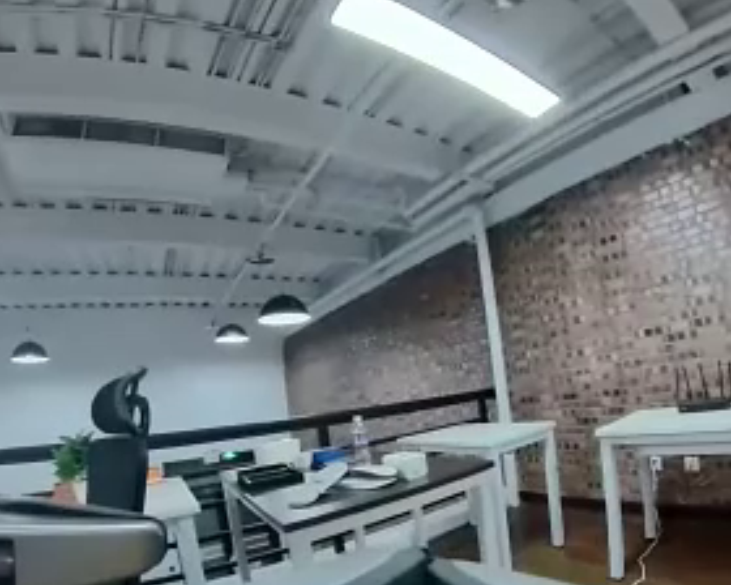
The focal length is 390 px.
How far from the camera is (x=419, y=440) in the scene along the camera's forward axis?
2.303 m

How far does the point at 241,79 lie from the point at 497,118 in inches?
71.98

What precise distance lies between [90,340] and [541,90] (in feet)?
20.473

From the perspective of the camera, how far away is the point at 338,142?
8.068ft

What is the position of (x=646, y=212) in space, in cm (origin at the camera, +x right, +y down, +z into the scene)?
(178.3, -57.5, 216.6)

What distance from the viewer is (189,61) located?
2.145 metres

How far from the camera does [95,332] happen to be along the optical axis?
5.354 meters

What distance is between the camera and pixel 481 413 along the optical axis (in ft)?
9.971

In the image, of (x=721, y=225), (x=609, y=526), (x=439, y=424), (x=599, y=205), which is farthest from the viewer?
(x=439, y=424)

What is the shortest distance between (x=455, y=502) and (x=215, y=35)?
3.521 meters

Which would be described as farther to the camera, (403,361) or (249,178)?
(403,361)

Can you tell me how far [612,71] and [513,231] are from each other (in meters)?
1.431

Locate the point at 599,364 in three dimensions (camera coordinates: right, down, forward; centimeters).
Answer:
(159.7, 46.5, 236.9)

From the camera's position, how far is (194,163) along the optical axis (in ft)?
8.310

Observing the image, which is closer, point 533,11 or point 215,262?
point 533,11

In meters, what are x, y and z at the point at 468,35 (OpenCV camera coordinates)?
(0.392, -1.087, 1.494)

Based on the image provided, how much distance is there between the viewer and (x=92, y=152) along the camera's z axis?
219.5cm

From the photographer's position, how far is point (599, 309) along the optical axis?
241.3 cm

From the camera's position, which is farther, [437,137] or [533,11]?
[437,137]

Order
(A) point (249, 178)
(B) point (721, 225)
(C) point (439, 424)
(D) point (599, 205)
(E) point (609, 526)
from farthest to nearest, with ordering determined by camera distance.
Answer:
(C) point (439, 424) > (A) point (249, 178) > (D) point (599, 205) > (B) point (721, 225) > (E) point (609, 526)

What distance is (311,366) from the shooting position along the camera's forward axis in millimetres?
6508

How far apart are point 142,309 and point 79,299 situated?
3.453ft

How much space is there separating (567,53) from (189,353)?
5.980m
